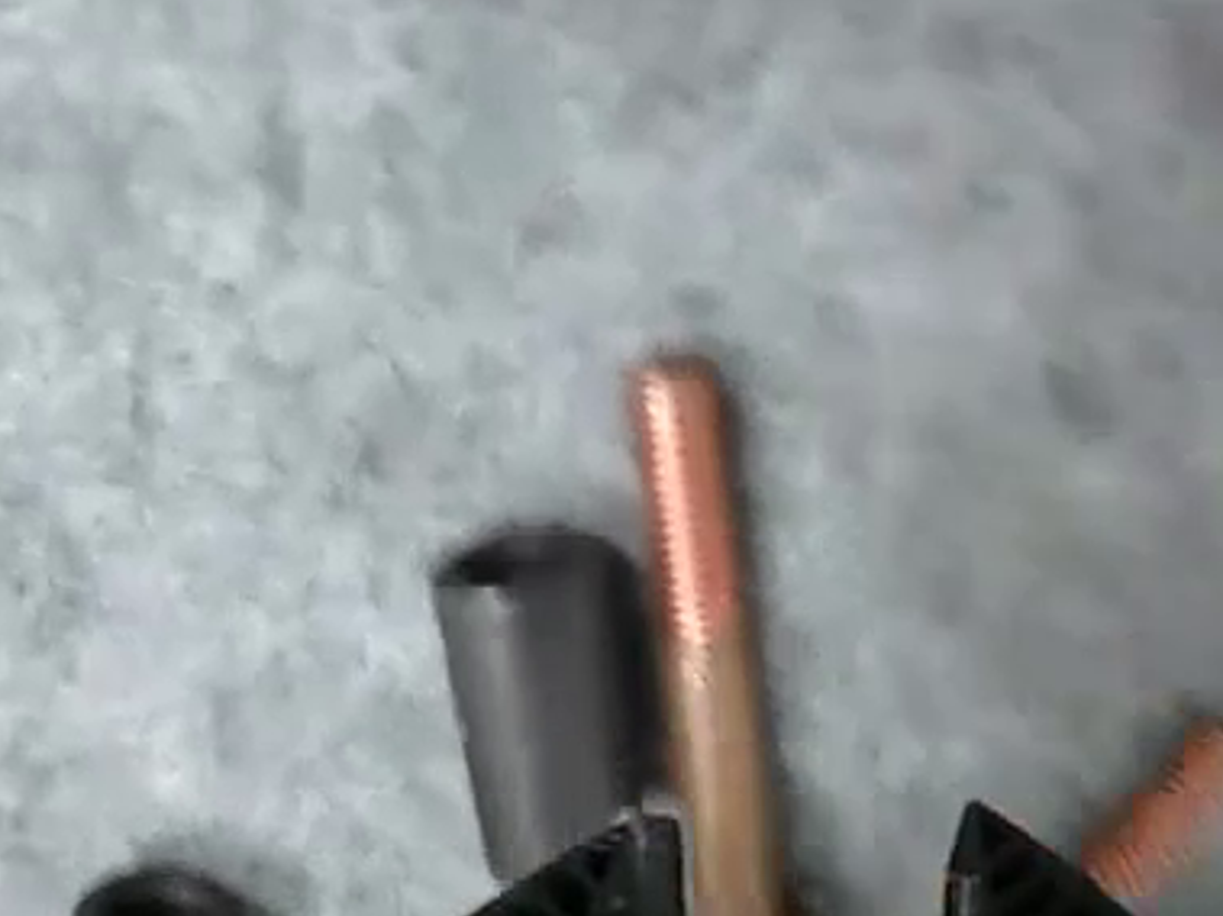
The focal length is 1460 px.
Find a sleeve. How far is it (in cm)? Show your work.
Position in the image: (540, 695)
Opposite edges: (457, 715), (650, 675)
Apparent size = sqrt((650 - 457)^2 + (715 - 675)^2) = 197 px
Actual size: about 2.1 cm
Depth = focal length * actual size / apparent size = 1460 * 2.1 / 197 = 15.6 cm
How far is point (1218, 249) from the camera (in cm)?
13.9
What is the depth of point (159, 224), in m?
0.134
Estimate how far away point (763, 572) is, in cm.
15.1
